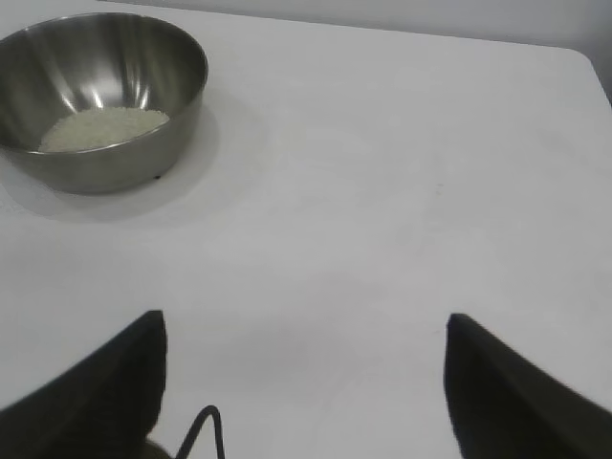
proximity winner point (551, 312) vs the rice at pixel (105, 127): Point (551, 312).
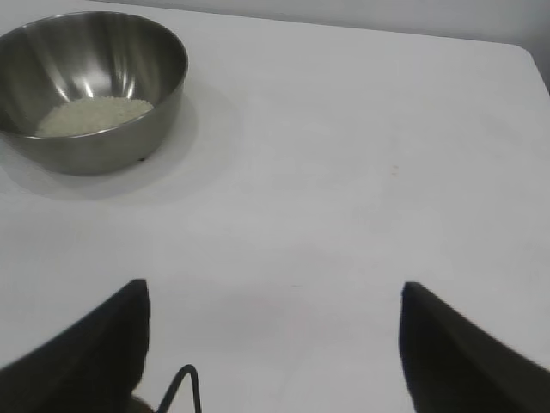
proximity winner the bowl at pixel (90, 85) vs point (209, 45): The bowl at pixel (90, 85).
